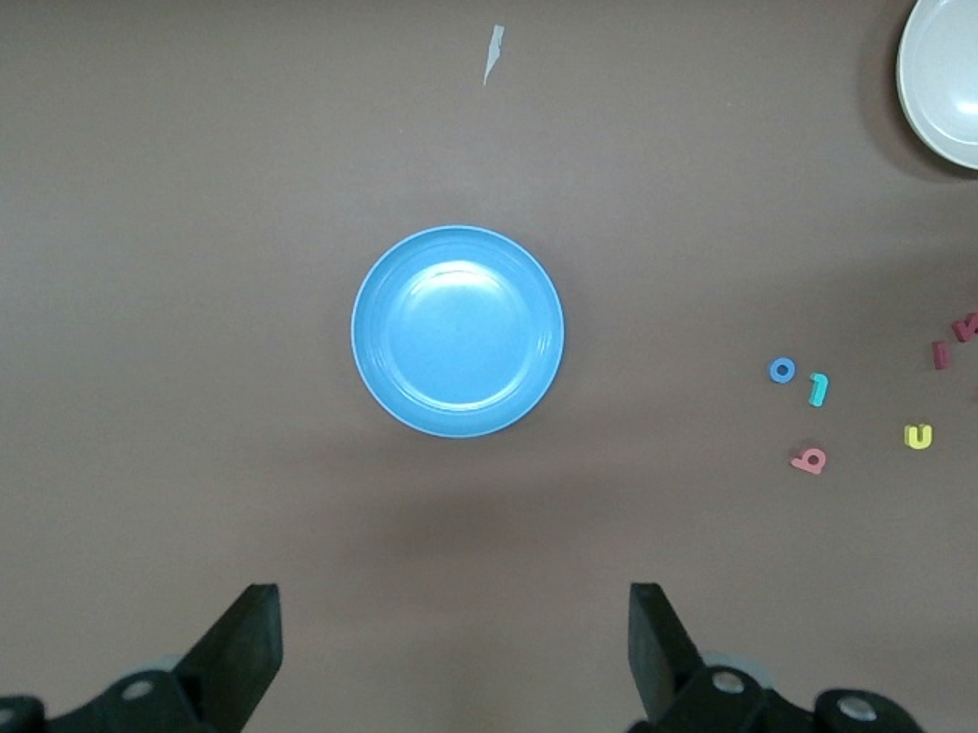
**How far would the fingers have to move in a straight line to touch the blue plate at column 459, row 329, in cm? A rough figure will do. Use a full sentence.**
The blue plate at column 459, row 329 is located 42 centimeters from the end effector's fingertips.

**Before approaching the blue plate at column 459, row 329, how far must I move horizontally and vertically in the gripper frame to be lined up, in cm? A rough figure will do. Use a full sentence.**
To line the gripper up with the blue plate at column 459, row 329 in its own frame, it should move 2 centimeters to the left and 7 centimeters up.

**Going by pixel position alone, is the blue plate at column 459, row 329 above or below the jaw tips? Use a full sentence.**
In the 2D image, the blue plate at column 459, row 329 is above the jaw tips.

